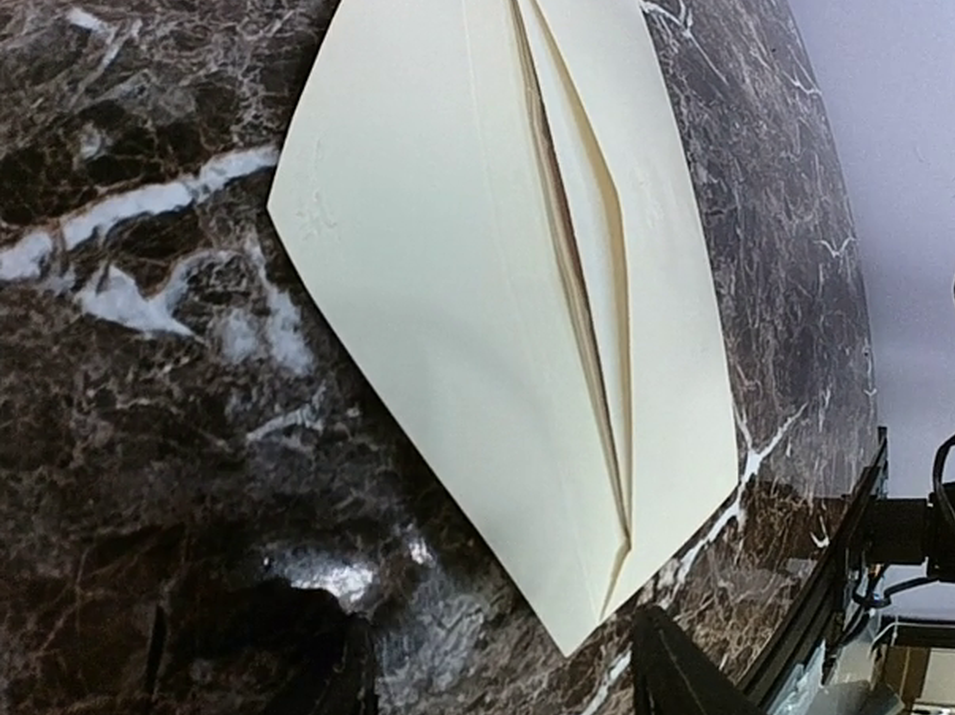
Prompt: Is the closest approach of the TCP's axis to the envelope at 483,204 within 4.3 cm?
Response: No.

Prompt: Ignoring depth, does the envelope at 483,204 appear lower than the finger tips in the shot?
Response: No.

